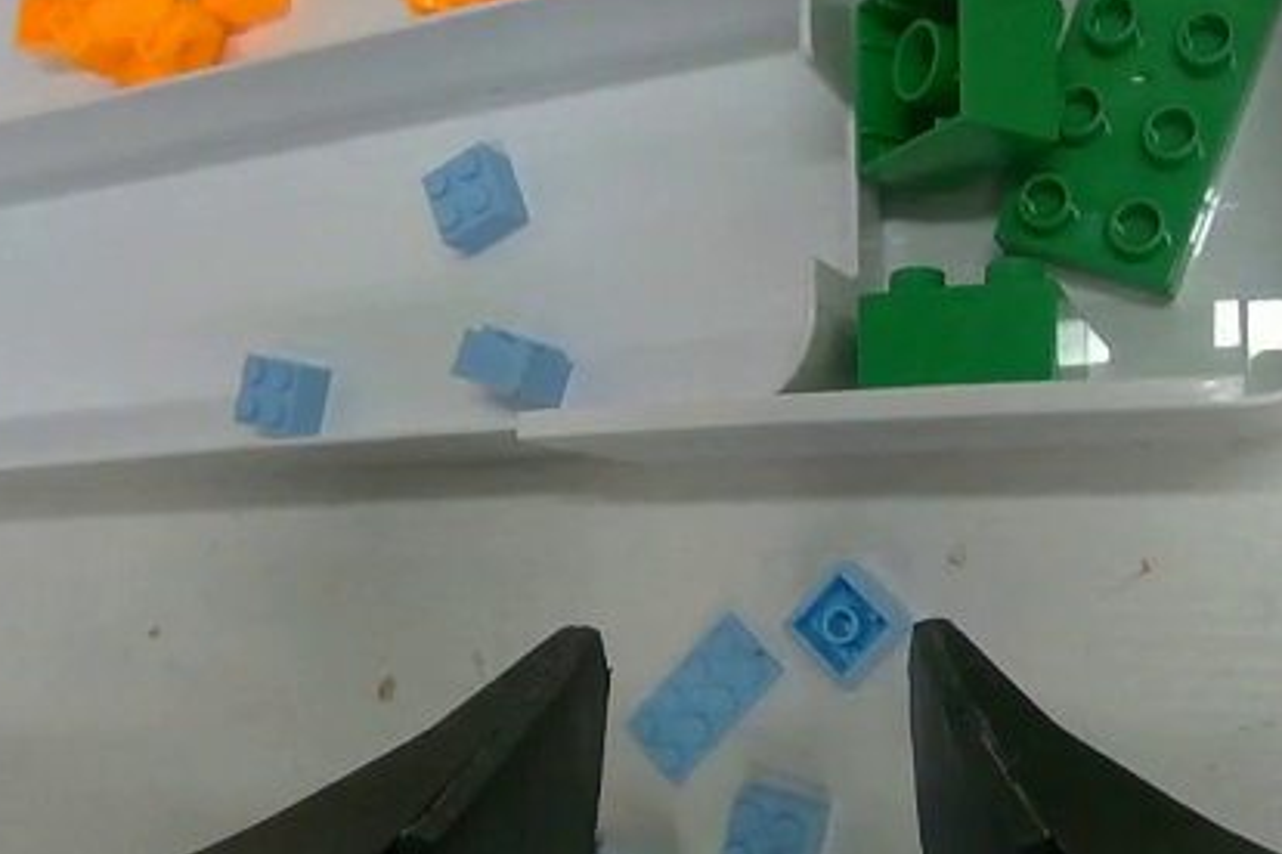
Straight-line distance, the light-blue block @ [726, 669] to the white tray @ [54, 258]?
The distance separating the light-blue block @ [726, 669] and the white tray @ [54, 258] is roughly 21.1 cm.
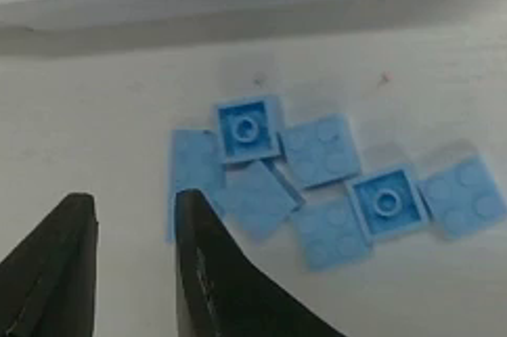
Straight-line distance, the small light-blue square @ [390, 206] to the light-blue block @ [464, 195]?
The distance separating the small light-blue square @ [390, 206] and the light-blue block @ [464, 195] is roughly 1.8 cm.
